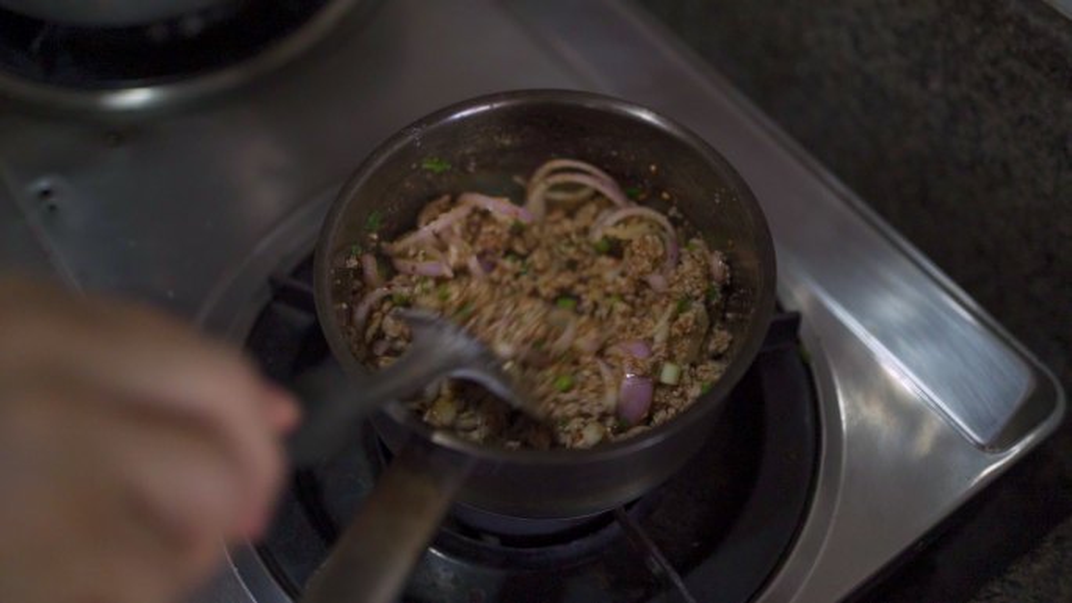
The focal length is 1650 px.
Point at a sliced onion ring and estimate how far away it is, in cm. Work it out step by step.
Pixel: (571, 179)
Opposite edges: (525, 196), (619, 188)
Size in the image = √((619 − 525)² + (196 − 188)²) = 94 px
True size ≈ 3.7 cm
Depth = focal length × true size ÷ size in the image = 1650 × 3.7 ÷ 94 = 64.9 cm
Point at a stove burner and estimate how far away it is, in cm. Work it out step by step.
Pixel: (532, 538)
Opposite edges: (431, 545), (652, 508)
Size in the image = √((652 − 431)² + (545 − 508)²) = 224 px
True size ≈ 8.1 cm
Depth = focal length × true size ÷ size in the image = 1650 × 8.1 ÷ 224 = 59.7 cm
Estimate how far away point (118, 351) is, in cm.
46.5
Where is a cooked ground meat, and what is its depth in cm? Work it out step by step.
Pixel: (554, 307)
Opposite edges: (347, 263), (729, 335)
Size in the image = √((729 − 347)² + (335 − 263)²) = 389 px
True size ≈ 14.7 cm
Depth = focal length × true size ÷ size in the image = 1650 × 14.7 ÷ 389 = 62.4 cm
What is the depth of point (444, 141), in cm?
61.7
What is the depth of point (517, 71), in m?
0.708
